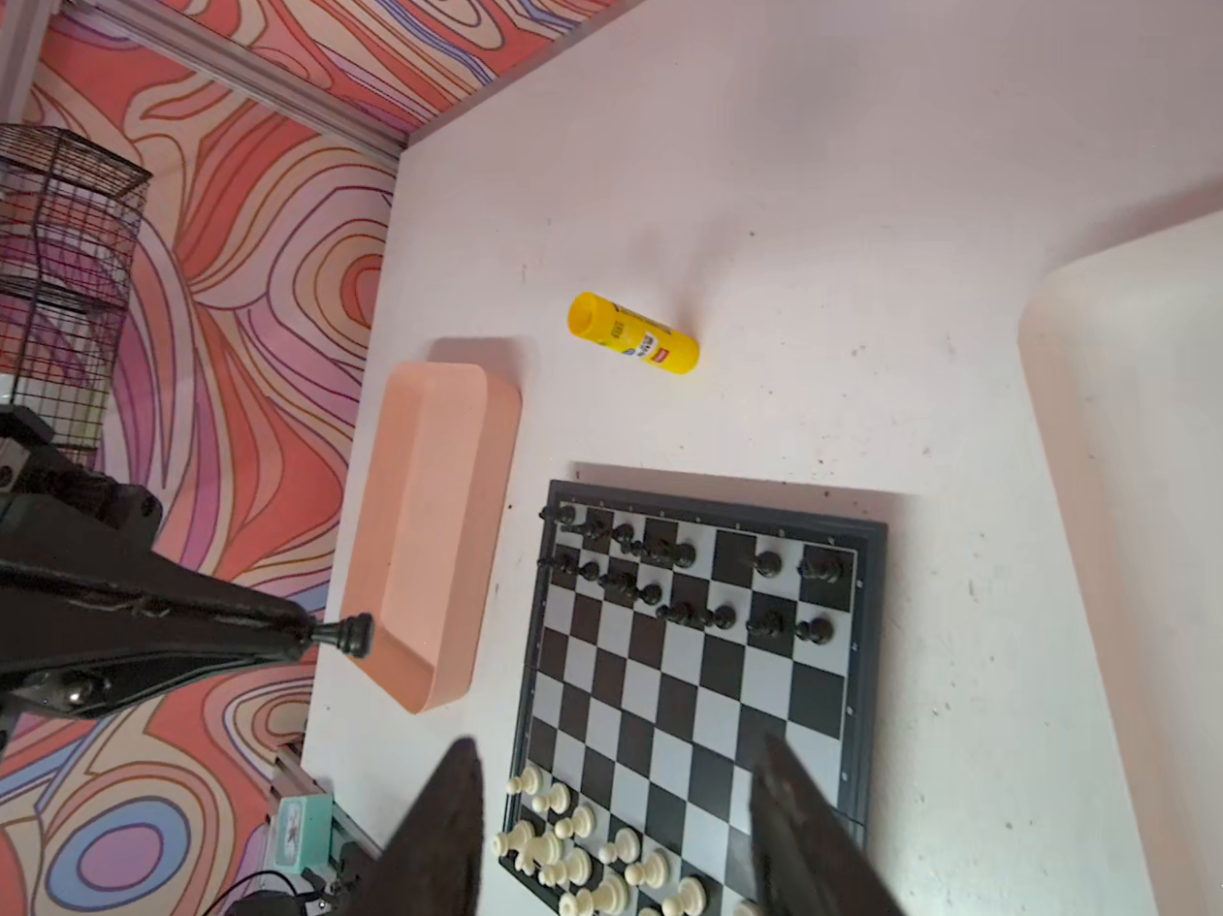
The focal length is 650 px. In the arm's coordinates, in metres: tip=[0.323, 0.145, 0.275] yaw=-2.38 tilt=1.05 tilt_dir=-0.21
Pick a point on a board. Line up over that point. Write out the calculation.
Board: pixel (651, 701)
Going straight down, the gripper lands at: (1043, 682)
Gap right in the picture ≈ -0.199 m
Gap up in the picture ≈ -0.015 m
Picture right, in the arm's axes = (cos(yaw), sin(yaw)) = (cos(-2.38), sin(-2.38)) = (-0.724, -0.690)
Picture up, in the arm's axes = (-sin(yaw), cos(yaw)) = (0.690, -0.724)
Move = gap right * picture right + gap up * picture up = -0.199 * (-0.724, -0.690) + (-0.015) * (0.690, -0.724) = (0.134, 0.148) m
New position = tip + move = (0.323, 0.145) + (0.134, 0.148) = (0.457, 0.293) m
Distance to move = sqrt(0.134^2 + 0.148^2) = 0.200 m
Already lined up (within 0.02 m)? 0.200 >= 0.02, so no
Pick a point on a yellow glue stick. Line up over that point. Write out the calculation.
Yellow glue stick: pixel (605, 321)
Going straight down, the gripper lands at: (1043, 682)
Gap right in the picture ≈ -0.163 m
Gap up in the picture ≈ 0.179 m
Picture right, in the arm's axes = (cos(yaw), sin(yaw)) = (cos(-2.38), sin(-2.38)) = (-0.724, -0.690)
Picture up, in the arm's axes = (-sin(yaw), cos(yaw)) = (0.690, -0.724)
Move = gap right * picture right + gap up * picture up = -0.163 * (-0.724, -0.690) + 0.179 * (0.690, -0.724) = (0.242, -0.017) m
New position = tip + move = (0.323, 0.145) + (0.242, -0.017) = (0.565, 0.128) m
Distance to move = sqrt(0.242^2 + (-0.017)^2) = 0.243 m
Already lined up (within 0.02 m)? 0.243 >= 0.02, so no
